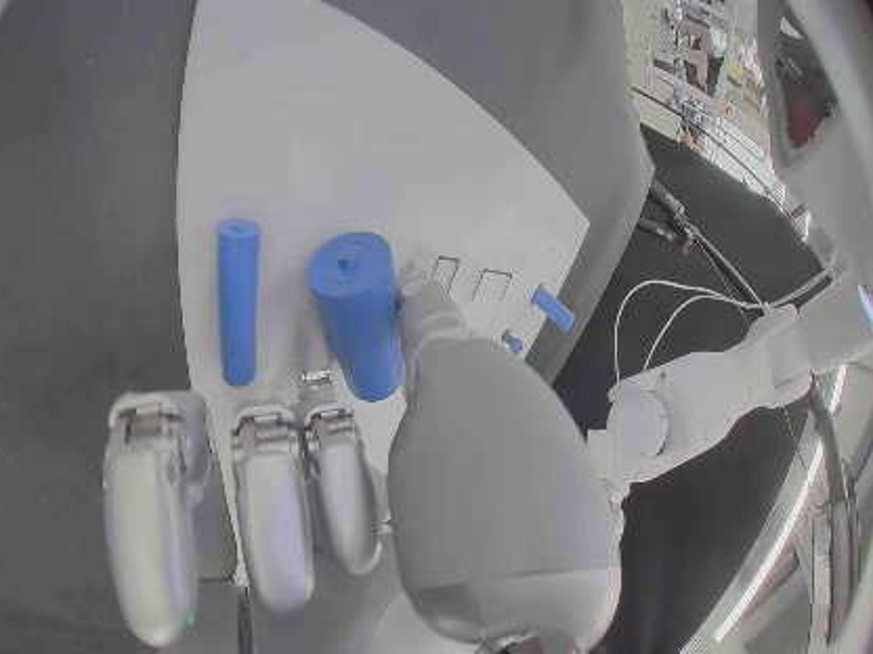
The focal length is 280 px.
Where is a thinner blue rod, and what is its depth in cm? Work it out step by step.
Pixel: (236, 296)
Edge pixels: (238, 221), (238, 384)
Apparent span = 384 − 221 = 163 px
Physical span ≈ 4.9 cm
Depth = focal length × physical span / apparent span = 280 × 4.9 / 163 = 8.4 cm
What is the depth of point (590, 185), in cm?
24.3
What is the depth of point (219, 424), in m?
0.119
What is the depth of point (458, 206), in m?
0.144
